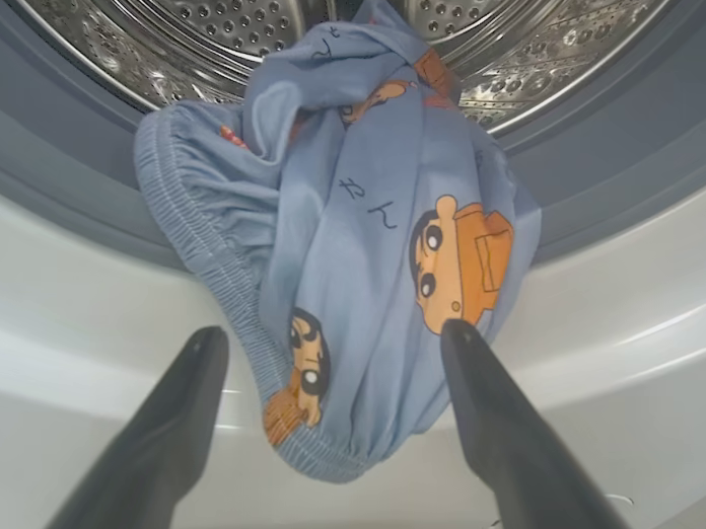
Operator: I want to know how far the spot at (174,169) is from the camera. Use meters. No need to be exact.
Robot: 0.15
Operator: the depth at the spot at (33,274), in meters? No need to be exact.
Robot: 0.18
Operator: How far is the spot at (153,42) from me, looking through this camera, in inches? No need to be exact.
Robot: 18
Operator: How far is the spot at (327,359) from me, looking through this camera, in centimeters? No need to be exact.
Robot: 15
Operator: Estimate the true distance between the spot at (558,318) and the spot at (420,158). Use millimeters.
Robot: 96
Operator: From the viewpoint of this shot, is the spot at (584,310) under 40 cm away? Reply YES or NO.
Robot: YES
